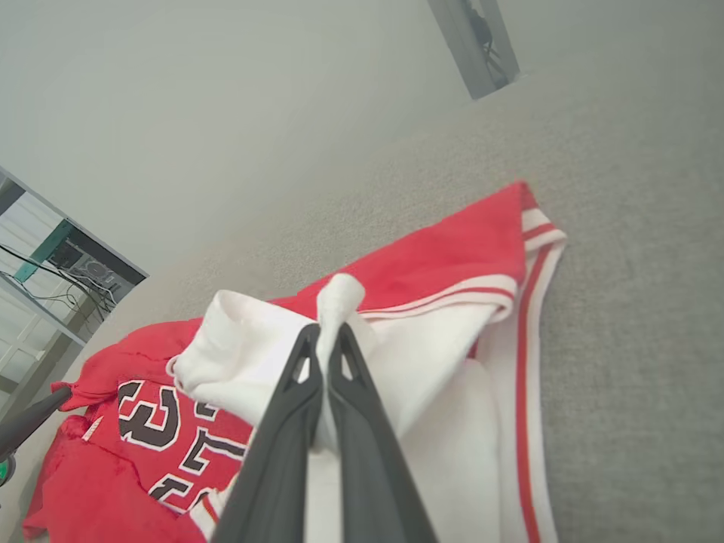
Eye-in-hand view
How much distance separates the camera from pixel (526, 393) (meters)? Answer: 0.131 m
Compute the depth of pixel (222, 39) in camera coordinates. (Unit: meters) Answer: 0.581 m
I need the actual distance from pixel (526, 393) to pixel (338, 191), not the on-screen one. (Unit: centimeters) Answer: 25.2 cm
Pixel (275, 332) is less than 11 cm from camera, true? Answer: no
